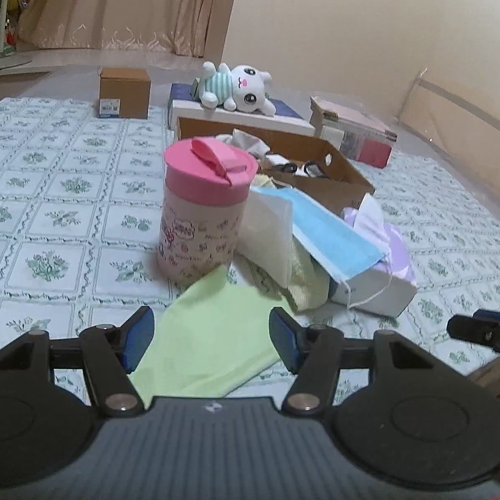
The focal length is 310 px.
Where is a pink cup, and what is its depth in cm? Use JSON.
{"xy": [208, 175], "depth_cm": 25.9}
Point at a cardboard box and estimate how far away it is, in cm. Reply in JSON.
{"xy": [125, 89], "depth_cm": 64.4}
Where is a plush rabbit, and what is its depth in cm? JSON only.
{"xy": [240, 89], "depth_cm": 65.2}
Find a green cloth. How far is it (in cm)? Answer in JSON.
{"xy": [210, 342], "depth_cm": 28.2}
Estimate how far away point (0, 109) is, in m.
0.61
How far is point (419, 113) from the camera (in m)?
1.50
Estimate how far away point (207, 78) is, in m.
0.65
